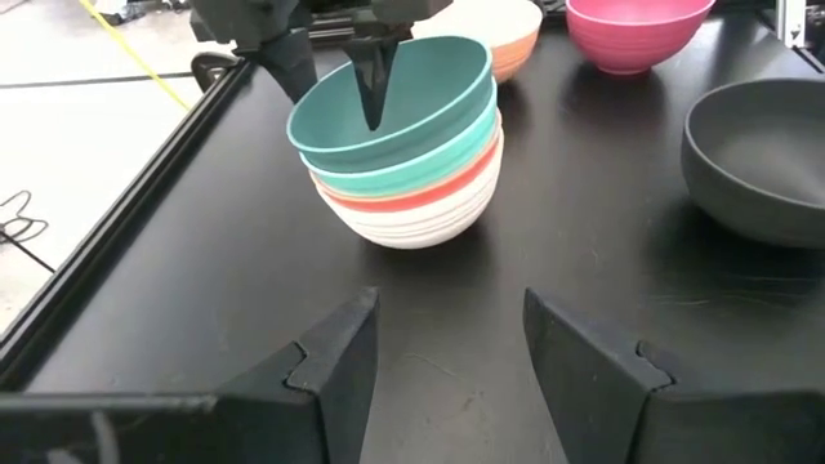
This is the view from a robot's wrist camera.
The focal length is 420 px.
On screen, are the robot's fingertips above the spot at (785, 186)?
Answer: no
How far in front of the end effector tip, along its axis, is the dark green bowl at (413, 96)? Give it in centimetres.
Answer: about 27.6cm
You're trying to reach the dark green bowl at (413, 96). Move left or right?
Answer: left
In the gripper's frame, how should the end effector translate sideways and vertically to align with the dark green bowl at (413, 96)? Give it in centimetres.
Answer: left 1.3cm, up 4.6cm
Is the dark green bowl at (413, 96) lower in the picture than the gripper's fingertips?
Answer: no
